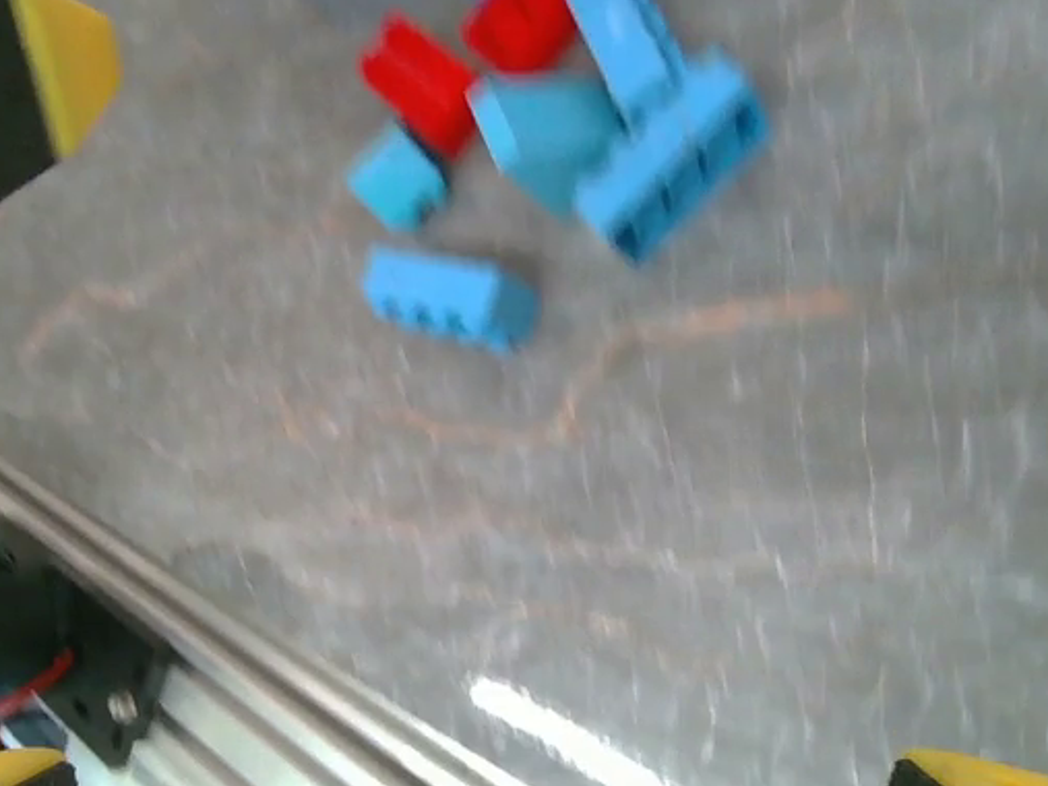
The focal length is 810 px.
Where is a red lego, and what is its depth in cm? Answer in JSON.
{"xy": [410, 69], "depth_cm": 33.9}
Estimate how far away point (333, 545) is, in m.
0.354
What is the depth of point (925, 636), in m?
0.228
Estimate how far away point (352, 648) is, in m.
0.342
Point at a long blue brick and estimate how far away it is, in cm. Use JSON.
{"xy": [695, 145], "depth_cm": 25.7}
